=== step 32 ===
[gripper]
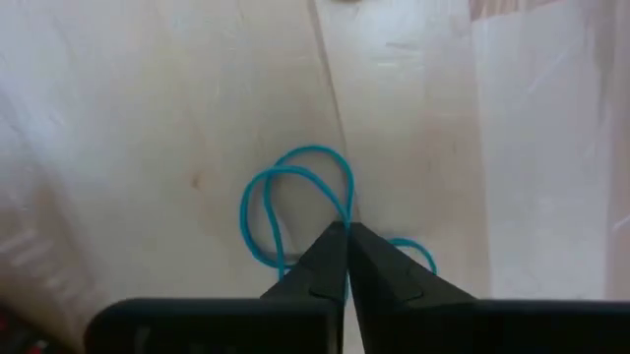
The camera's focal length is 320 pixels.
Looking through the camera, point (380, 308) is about 71mm away.
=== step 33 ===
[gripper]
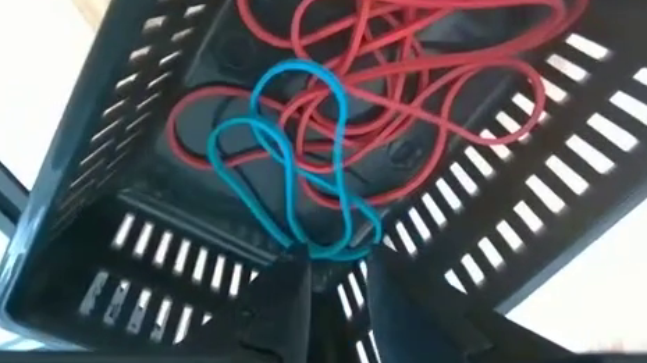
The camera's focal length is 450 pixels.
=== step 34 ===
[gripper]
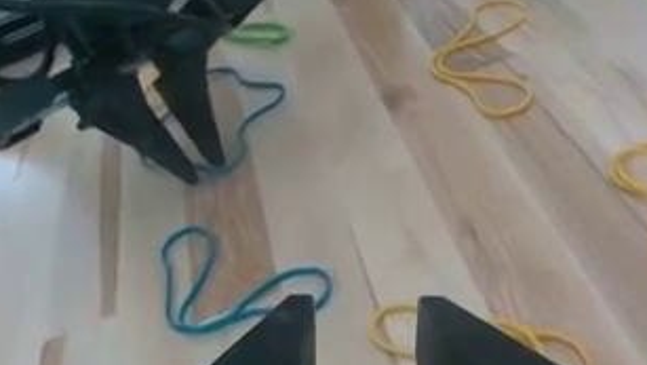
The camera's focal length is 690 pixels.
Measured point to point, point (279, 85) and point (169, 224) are 133mm apart.
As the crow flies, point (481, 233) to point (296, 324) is 248mm.
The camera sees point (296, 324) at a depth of 93mm.
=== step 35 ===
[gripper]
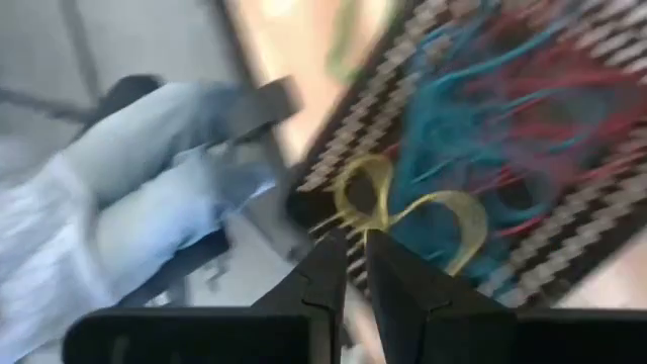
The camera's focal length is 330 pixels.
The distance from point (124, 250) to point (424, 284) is 718mm.
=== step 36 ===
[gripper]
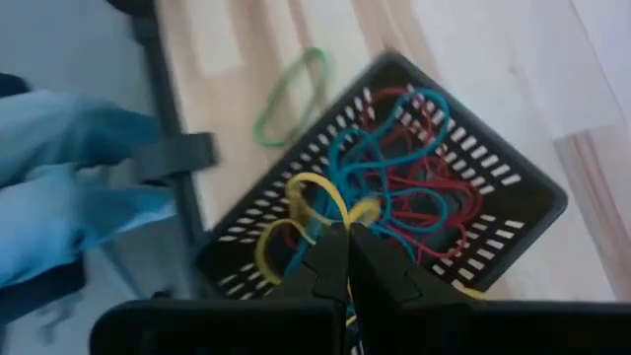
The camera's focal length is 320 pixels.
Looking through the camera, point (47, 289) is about 571mm away.
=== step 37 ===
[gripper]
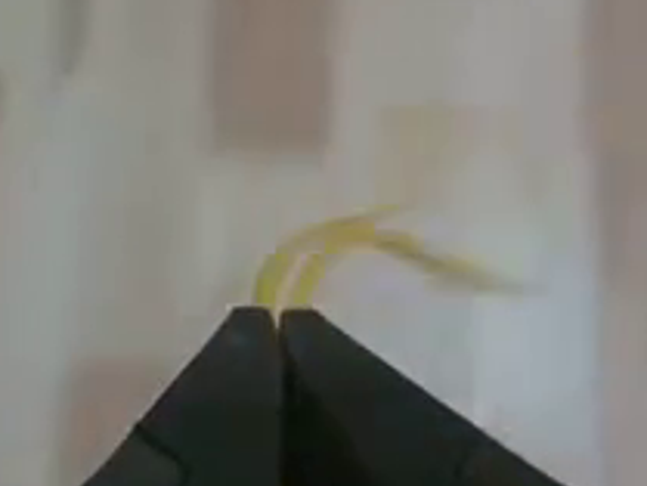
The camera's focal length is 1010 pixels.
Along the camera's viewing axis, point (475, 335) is 348mm out.
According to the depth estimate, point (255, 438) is 76mm from the camera.
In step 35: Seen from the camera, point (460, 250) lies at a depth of 166mm.
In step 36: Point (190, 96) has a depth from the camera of 236mm.
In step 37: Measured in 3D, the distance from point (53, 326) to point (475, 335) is 140mm.
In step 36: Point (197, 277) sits 165mm from the camera.
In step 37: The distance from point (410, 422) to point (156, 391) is 262mm.
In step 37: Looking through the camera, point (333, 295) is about 344mm away.
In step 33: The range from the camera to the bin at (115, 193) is 142mm.
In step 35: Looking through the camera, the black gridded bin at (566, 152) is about 144mm away.
